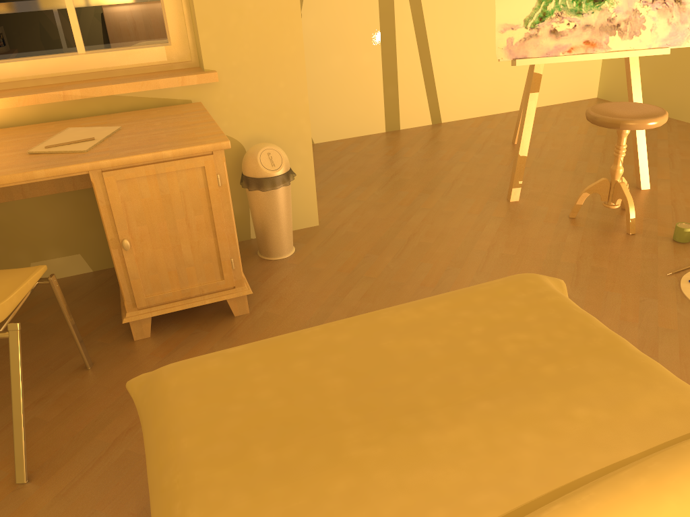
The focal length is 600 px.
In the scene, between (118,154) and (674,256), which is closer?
(118,154)

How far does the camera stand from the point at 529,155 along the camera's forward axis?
3921 mm

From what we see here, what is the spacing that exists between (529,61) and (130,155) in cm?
203

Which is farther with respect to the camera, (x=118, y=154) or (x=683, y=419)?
(x=118, y=154)

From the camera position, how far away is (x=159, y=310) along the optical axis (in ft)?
7.40

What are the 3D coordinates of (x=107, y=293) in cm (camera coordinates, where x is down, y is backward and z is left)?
(15, -263, 104)

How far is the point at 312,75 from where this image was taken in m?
4.21

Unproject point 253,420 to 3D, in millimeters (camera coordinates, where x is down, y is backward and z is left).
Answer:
(341, -1256, 192)

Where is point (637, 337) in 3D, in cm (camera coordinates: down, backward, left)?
(28, -213, -104)

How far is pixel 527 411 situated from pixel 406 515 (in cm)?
36

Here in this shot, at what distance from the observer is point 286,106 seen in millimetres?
2807

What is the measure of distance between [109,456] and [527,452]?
1238mm

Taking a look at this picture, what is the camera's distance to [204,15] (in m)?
2.52

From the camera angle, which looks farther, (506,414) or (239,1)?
(239,1)

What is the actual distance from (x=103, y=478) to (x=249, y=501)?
827 millimetres

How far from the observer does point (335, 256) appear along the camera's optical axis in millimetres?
2816

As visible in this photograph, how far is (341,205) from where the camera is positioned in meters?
3.36

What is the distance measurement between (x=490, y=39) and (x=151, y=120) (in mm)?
3106

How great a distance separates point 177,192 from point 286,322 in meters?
0.65

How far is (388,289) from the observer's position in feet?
8.28

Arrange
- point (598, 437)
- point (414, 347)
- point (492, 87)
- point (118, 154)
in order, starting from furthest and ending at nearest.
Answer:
point (492, 87)
point (118, 154)
point (414, 347)
point (598, 437)

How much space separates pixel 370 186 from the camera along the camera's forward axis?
360 cm

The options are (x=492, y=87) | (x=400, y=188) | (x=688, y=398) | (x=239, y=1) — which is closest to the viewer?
(x=688, y=398)
